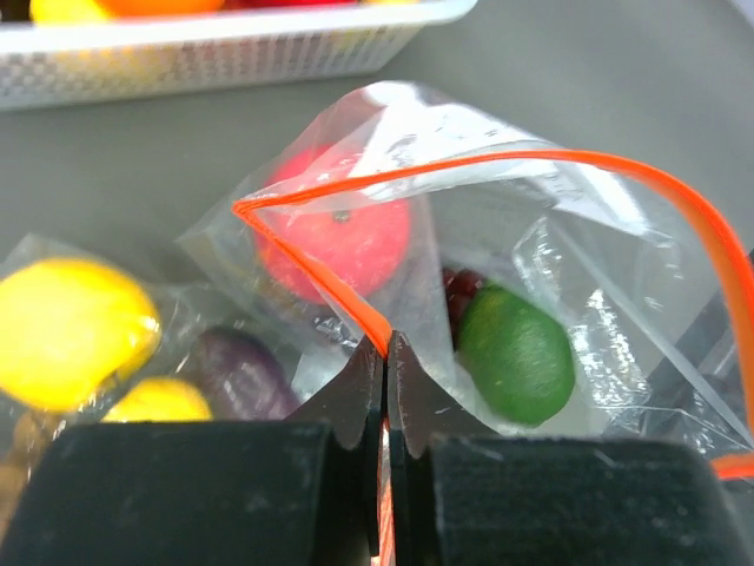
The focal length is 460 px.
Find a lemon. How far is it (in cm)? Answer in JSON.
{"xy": [79, 323], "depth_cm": 21.9}
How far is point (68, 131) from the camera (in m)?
0.30
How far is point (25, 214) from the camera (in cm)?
28.6
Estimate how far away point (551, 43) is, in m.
0.41
